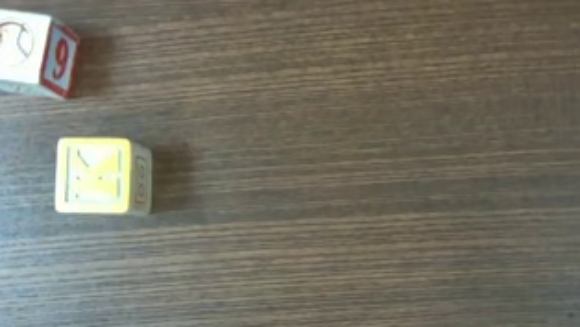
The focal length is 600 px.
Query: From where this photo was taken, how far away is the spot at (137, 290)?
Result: 26.4 cm
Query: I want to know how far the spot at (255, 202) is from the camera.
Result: 26.6 cm
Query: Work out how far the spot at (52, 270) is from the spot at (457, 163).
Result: 18.5 cm
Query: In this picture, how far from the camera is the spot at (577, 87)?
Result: 26.4 cm
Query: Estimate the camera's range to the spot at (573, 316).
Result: 25.1 cm
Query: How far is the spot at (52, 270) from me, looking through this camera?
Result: 26.8 cm
